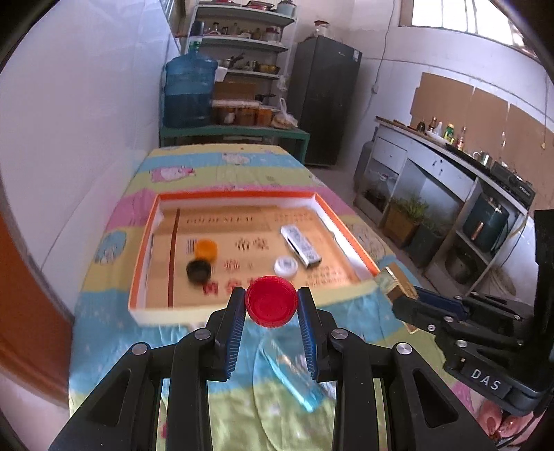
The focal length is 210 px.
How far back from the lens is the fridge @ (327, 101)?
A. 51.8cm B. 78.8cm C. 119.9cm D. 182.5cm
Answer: D
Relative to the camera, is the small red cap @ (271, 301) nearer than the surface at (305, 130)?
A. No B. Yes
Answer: B
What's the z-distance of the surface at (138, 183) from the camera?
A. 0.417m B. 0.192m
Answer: A
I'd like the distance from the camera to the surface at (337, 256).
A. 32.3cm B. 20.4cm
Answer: A
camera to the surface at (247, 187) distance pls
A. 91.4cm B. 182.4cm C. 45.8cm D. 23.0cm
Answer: C
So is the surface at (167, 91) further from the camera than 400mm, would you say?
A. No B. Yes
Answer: B
